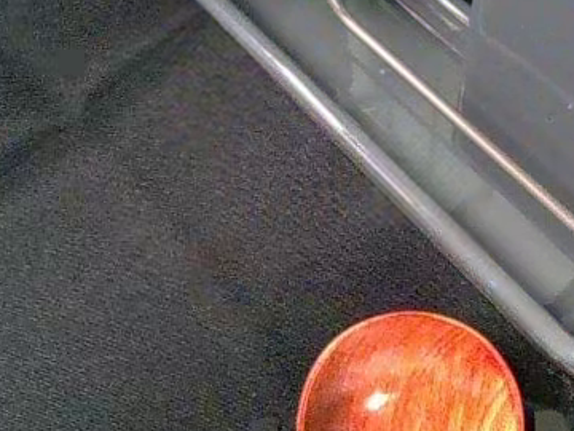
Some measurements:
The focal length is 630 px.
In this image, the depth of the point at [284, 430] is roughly 19 cm.
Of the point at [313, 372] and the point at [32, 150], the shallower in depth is the point at [313, 372].
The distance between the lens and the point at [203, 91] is 23 cm.
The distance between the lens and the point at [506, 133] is 14 cm.
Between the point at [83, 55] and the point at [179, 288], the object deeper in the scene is the point at [83, 55].
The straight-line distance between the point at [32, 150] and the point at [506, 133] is 17 cm.
